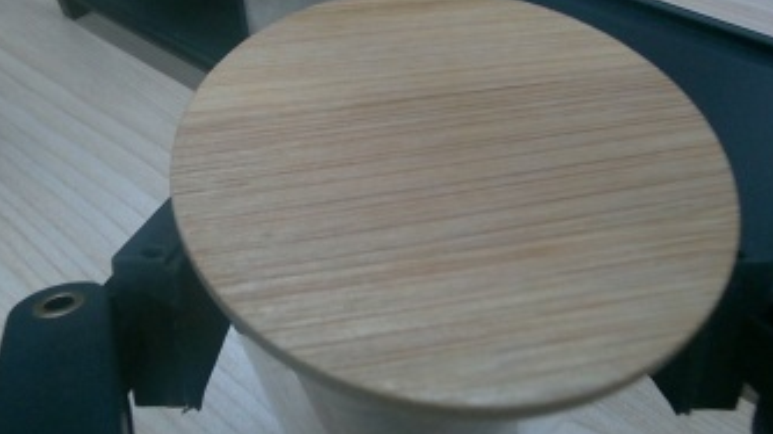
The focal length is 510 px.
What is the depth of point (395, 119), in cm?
7.9
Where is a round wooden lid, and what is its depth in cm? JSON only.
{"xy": [451, 196], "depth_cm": 7.0}
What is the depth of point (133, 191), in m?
0.203
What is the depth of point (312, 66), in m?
0.087
